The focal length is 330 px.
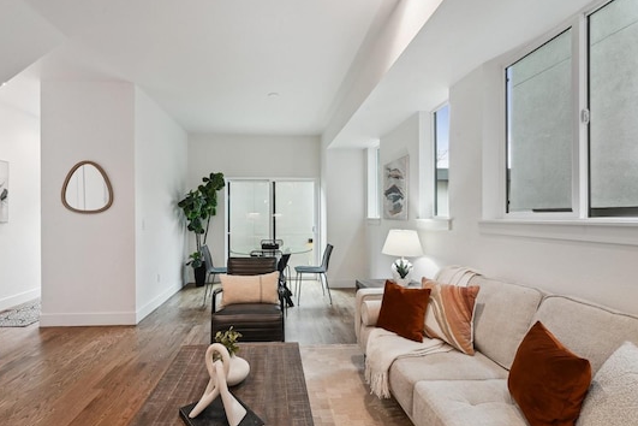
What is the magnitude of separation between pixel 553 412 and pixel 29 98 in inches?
231

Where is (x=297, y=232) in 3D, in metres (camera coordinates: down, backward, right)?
(0.39, -6.51, -0.46)

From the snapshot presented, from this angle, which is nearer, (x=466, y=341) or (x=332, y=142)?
(x=466, y=341)

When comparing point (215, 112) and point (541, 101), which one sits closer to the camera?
point (541, 101)

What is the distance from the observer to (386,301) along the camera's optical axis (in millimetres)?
2419

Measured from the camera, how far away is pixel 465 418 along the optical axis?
4.59ft

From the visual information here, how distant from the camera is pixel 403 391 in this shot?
178 centimetres

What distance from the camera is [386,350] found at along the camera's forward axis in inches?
81.1

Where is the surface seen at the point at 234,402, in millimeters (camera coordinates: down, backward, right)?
(756, -1287, -340)

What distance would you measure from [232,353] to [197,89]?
11.2ft

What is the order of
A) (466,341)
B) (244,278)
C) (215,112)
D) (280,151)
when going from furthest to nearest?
(280,151)
(215,112)
(244,278)
(466,341)

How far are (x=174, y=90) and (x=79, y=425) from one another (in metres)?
3.51

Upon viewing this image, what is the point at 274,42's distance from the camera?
2914 millimetres

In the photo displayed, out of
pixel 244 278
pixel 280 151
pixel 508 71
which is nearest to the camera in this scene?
pixel 508 71

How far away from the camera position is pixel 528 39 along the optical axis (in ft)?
7.31

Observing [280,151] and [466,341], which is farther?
[280,151]

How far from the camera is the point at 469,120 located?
2763mm

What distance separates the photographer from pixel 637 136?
1.70 metres

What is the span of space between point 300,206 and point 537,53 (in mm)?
4698

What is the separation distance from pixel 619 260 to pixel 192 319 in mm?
3906

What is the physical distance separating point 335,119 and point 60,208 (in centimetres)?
367

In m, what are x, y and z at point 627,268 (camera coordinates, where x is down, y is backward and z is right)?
(0.25, -1.61, 1.39)

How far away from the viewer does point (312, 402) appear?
221 centimetres
